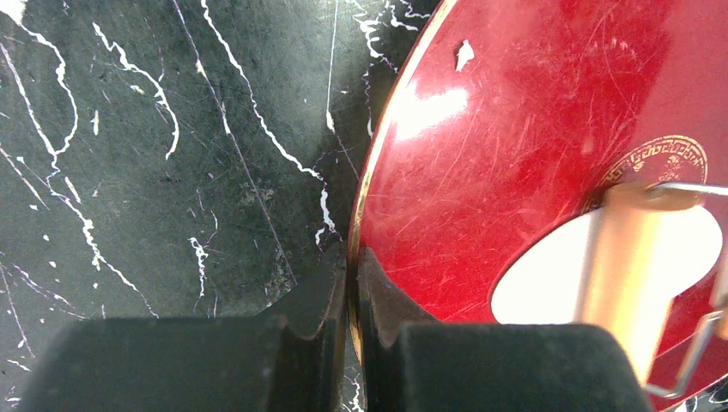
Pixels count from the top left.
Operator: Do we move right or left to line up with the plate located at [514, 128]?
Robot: Right
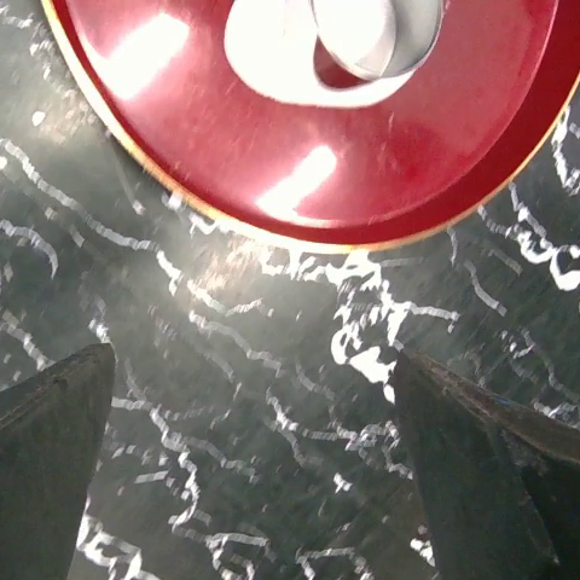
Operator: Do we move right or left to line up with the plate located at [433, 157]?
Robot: Right
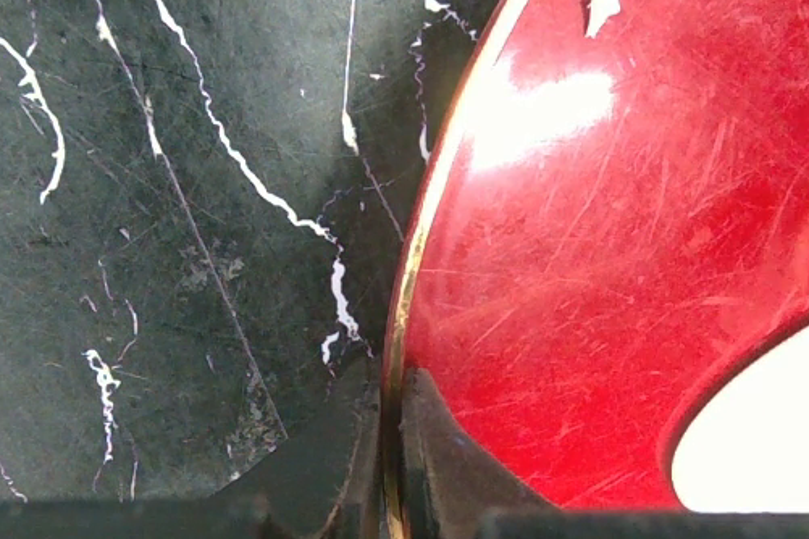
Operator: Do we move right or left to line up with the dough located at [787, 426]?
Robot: Right
